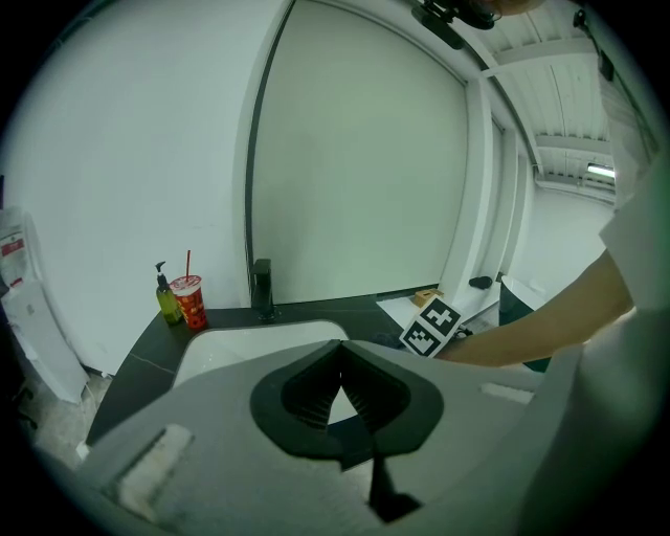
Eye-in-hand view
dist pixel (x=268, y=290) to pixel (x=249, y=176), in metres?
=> 0.517
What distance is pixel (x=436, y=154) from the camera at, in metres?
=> 0.831
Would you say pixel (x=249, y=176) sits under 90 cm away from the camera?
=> Yes.
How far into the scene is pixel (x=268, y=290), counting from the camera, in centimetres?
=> 40.1
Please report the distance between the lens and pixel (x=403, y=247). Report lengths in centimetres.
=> 99.7
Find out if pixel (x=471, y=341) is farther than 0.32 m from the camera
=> No.
